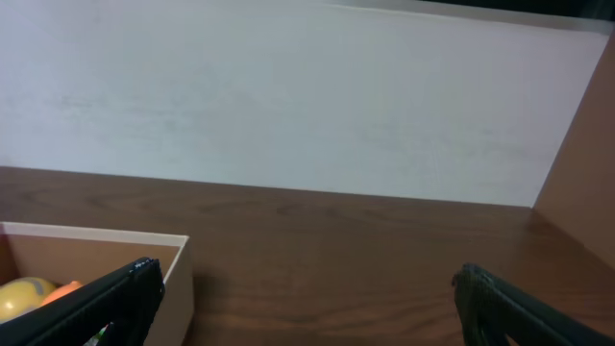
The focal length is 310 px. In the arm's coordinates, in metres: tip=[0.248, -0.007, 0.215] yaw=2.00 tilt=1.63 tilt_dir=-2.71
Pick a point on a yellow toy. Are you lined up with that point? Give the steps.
Yellow toy: pixel (24, 294)
Spot straight below the gripper: below the picture
Gap right in the picture ≈ -0.241 m
Gap up in the picture ≈ 0.136 m
Picture right, in the arm's axes = (cos(yaw), sin(yaw)) = (cos(2.00), sin(2.00)) = (-0.416, 0.909)
Picture up, in the arm's axes = (-sin(yaw), cos(yaw)) = (-0.909, -0.416)
Move = gap right * picture right + gap up * picture up = -0.241 * (-0.416, 0.909) + 0.136 * (-0.909, -0.416) = (-0.023, -0.276) m
New position = tip + move = (0.248, -0.007) + (-0.023, -0.276) = (0.225, -0.283) m
Length of the move = sqrt((-0.023)^2 + (-0.276)^2) = 0.277 m
Lined up (within 0.02 m)? 0.277 >= 0.02, so no
